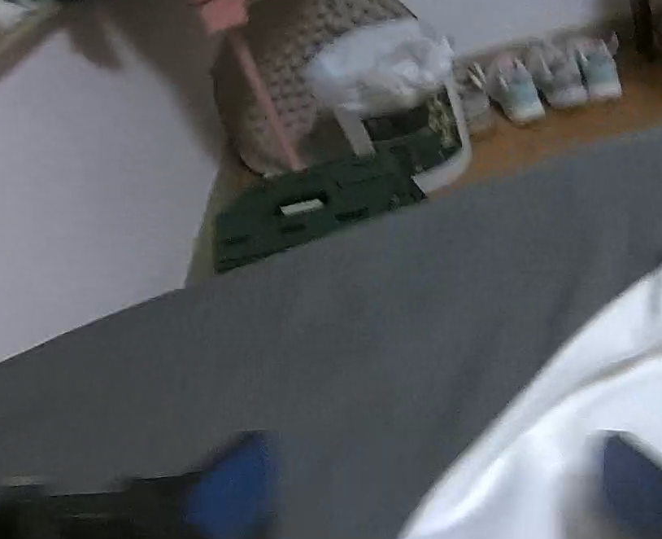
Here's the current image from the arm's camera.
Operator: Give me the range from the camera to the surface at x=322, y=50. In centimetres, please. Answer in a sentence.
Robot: Relative to the camera, the surface at x=322, y=50 sits at a depth of 120.3 cm.
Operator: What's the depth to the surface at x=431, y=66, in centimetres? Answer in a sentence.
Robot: Measured from the camera, the surface at x=431, y=66 is 105.0 cm away.
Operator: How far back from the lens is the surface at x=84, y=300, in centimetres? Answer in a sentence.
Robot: The surface at x=84, y=300 appears at a camera distance of 83.8 cm.
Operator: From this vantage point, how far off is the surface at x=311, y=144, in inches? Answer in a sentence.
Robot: From where the picture was taken, the surface at x=311, y=144 is about 51.8 in away.
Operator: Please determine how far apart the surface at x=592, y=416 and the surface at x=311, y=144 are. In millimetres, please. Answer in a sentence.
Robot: The distance of the surface at x=592, y=416 from the surface at x=311, y=144 is about 1212 mm.
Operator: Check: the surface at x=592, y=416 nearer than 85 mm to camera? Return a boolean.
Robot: false
